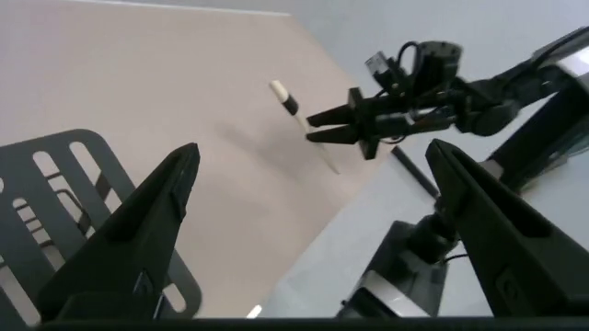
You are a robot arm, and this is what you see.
The point at [545, 274] and the point at [340, 134]: which one is nearer to the camera?
the point at [545, 274]
The point at [76, 285] and the point at [350, 123]: which one is nearer to the camera?
the point at [76, 285]
The point at [498, 289] and the point at [478, 100]: which one is nearer to the camera?
the point at [498, 289]
